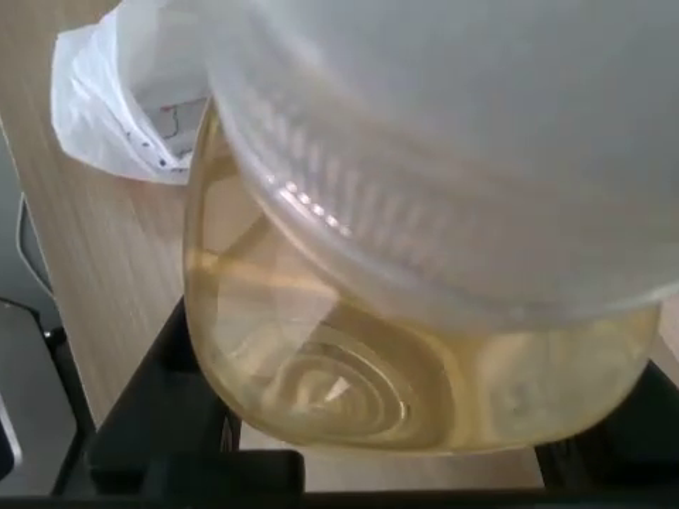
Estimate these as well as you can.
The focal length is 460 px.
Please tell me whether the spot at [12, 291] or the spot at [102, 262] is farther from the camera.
spot at [12, 291]
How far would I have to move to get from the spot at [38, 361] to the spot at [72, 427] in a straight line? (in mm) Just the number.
140
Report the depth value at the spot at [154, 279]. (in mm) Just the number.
418
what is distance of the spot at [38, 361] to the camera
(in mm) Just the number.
850
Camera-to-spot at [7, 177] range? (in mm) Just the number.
1072
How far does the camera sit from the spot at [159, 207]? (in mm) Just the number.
450
